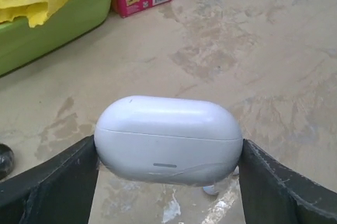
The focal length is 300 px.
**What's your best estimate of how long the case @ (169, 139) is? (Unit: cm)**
6.4 centimetres

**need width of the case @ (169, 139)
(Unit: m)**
0.038 metres

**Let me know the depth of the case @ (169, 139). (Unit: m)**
0.127 metres

